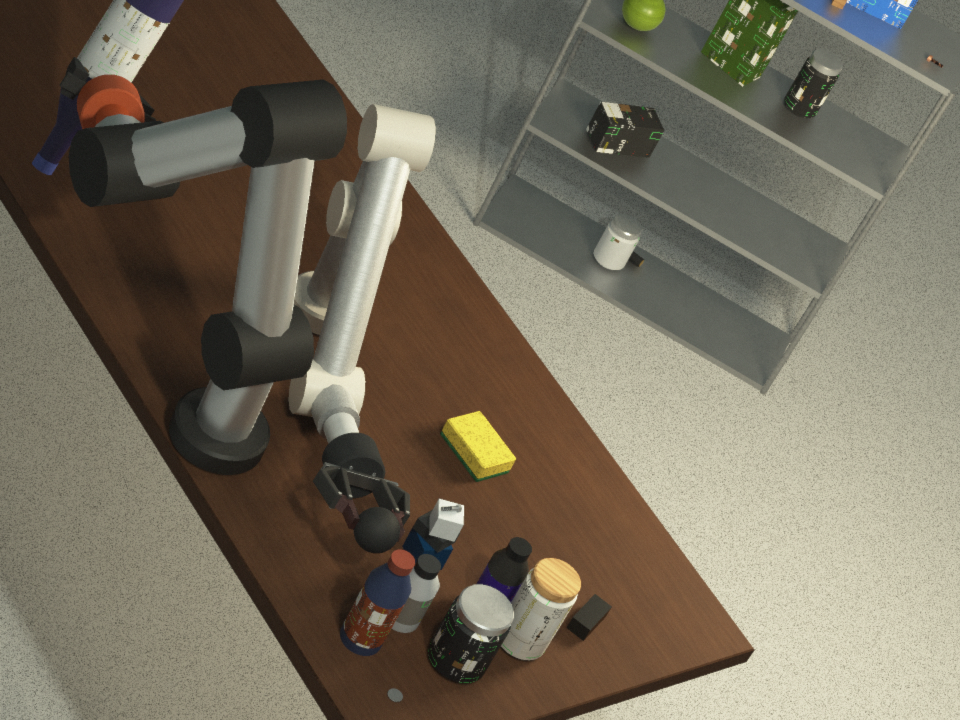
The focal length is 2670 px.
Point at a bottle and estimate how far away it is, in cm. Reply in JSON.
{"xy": [378, 605], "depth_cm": 317.3}
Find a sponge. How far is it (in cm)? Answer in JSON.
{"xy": [477, 446], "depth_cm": 352.3}
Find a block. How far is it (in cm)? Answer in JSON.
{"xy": [446, 521], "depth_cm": 325.9}
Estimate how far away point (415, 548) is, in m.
3.304
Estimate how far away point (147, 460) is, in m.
4.265
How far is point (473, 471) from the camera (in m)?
3.518
